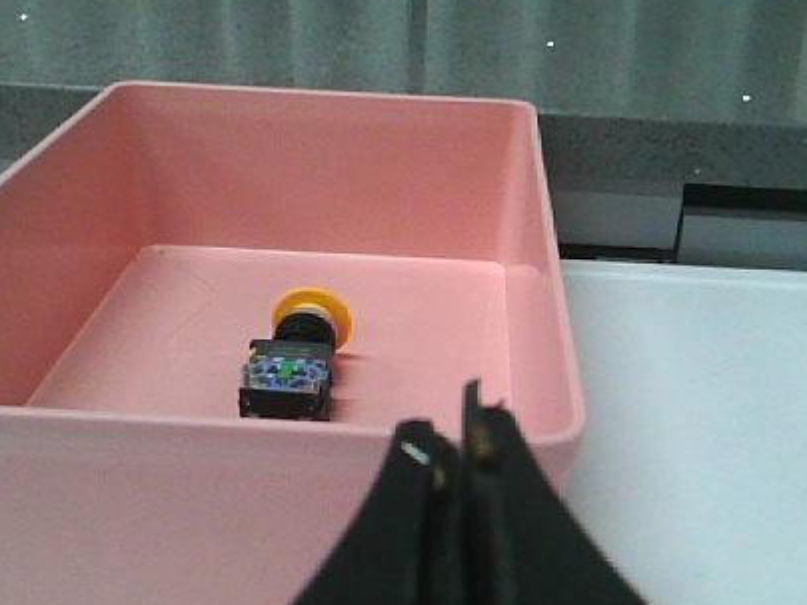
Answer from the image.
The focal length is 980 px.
Measured left/right from the fingertips, the pink bin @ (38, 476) sits twelve centimetres left.
In the gripper's forward direction, the gap from the tips to the pink bin measures fifteen centimetres.
